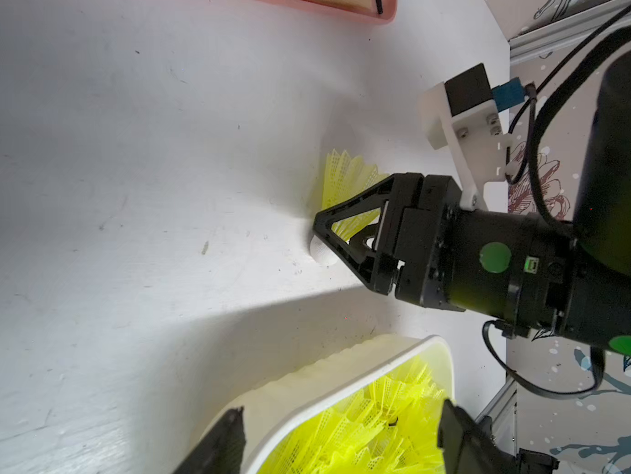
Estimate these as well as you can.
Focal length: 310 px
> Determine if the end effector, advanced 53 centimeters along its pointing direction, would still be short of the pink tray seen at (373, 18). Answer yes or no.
no
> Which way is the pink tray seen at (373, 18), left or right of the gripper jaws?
right
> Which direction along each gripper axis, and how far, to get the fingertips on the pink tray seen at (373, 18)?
right by 2.5 centimeters, then up by 13.7 centimeters, then forward by 28.8 centimeters
